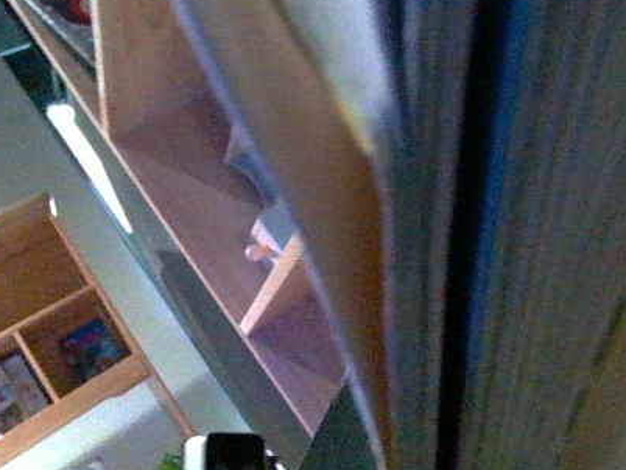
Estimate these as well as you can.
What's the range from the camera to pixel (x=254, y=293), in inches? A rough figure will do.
32 in.
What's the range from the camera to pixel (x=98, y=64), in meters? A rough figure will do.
0.70 m.
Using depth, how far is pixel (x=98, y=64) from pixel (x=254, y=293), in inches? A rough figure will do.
13 in.
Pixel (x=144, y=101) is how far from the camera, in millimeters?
824 mm.
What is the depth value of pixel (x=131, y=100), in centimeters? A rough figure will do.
80 cm.
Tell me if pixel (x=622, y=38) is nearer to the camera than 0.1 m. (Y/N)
Y.
